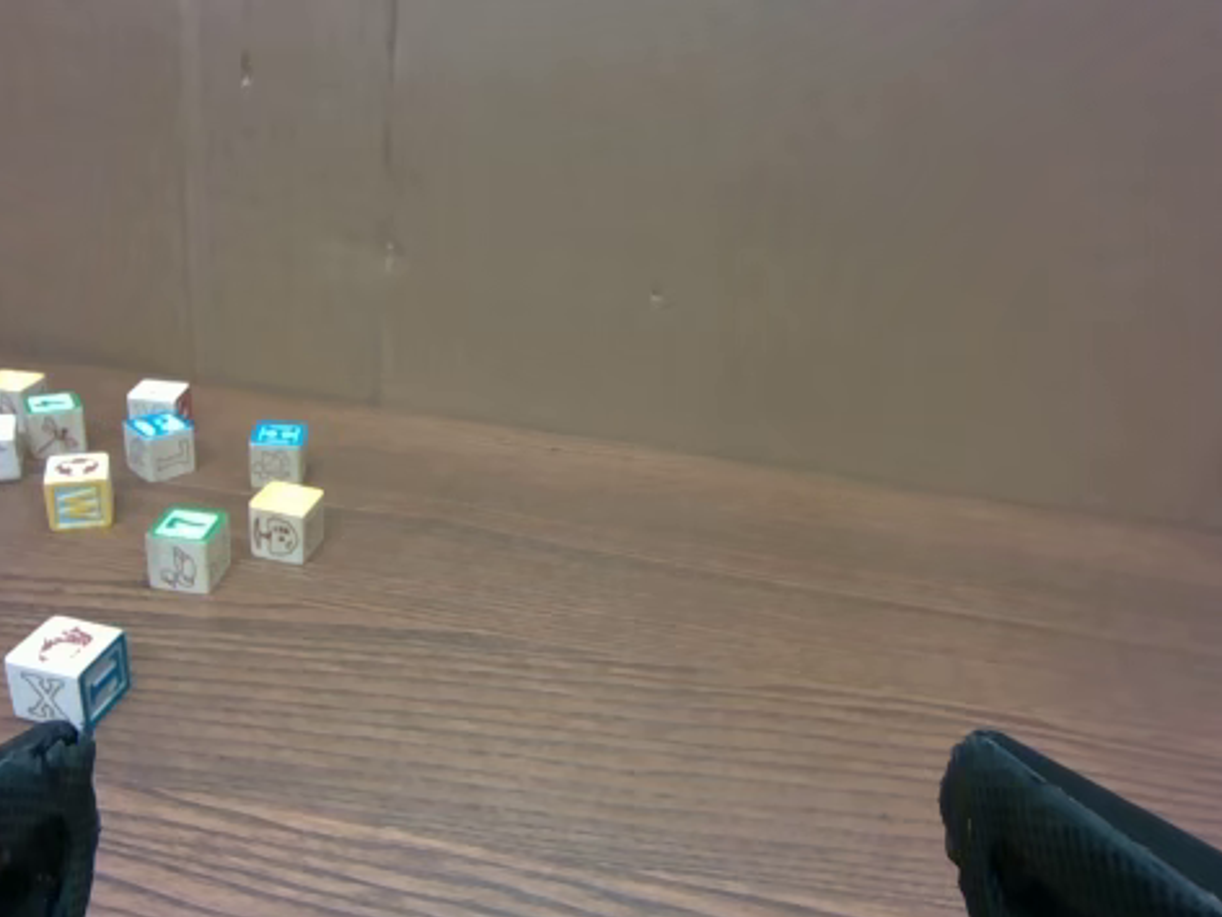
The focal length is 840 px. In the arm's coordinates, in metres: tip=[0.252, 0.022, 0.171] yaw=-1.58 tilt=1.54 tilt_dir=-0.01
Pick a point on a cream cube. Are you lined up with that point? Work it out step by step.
Cream cube: pixel (283, 516)
Spot straight below the gripper: below the image
Gap right in the image ≈ -0.119 m
Gap up in the image ≈ 0.306 m
Image right, in the arm's axes = (cos(yaw), sin(yaw)) = (cos(-1.58), sin(-1.58)) = (-0.009, -1.000)
Image up, in the arm's axes = (-sin(yaw), cos(yaw)) = (1.000, -0.009)
Move = gap right * image right + gap up * image up = -0.119 * (-0.009, -1.000) + 0.306 * (1.000, -0.009) = (0.307, 0.116) m
Goal = tip + move = (0.252, 0.022) + (0.307, 0.116) = (0.559, 0.138) m
Length of the move = sqrt(0.307^2 + 0.116^2) = 0.328 m
Lined up (within 0.02 m)? 0.328 >= 0.02, so no
